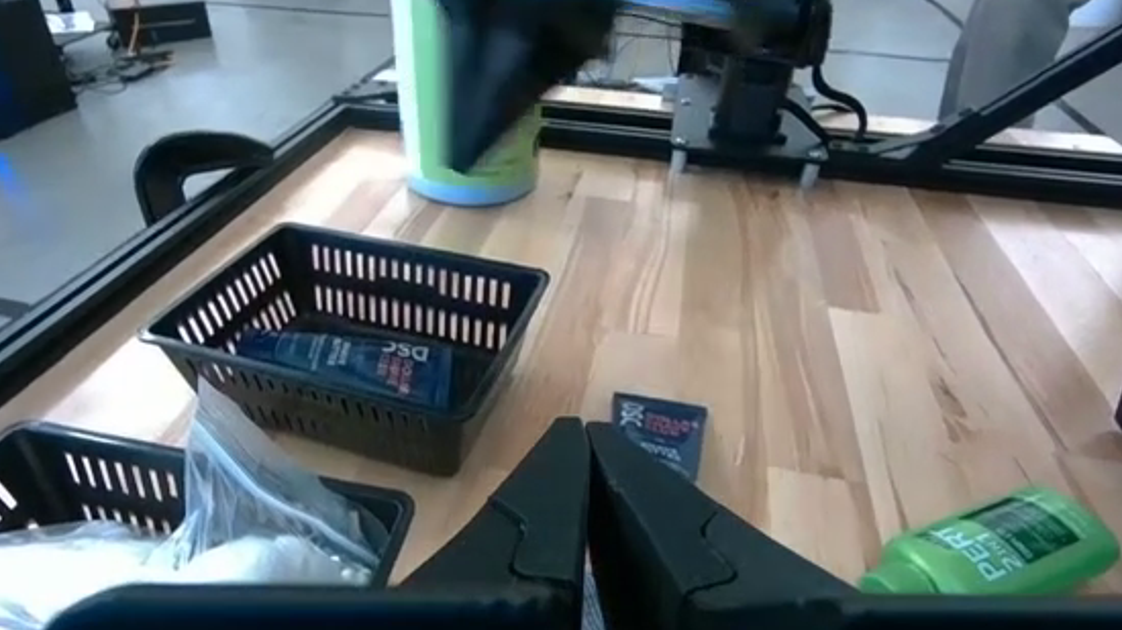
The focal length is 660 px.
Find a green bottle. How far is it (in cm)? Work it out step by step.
Pixel: (1029, 545)
Endpoints: (892, 541), (1116, 541)
Size in pixels = 1116 - 892 = 224 px
Real size ≈ 8.3 cm
Depth = focal length · real size / size in pixels = 660 · 8.3 / 224 = 24.5 cm
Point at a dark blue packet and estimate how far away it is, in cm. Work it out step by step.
Pixel: (398, 370)
Endpoints: (245, 331), (449, 380)
Size in pixels = √((449 - 245)² + (380 - 331)²) = 210 px
Real size ≈ 10.6 cm
Depth = focal length · real size / size in pixels = 660 · 10.6 / 210 = 33.3 cm
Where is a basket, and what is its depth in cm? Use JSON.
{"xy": [321, 280], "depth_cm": 35.8}
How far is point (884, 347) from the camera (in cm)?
37.1
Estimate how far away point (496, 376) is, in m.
0.279
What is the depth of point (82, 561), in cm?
18.9
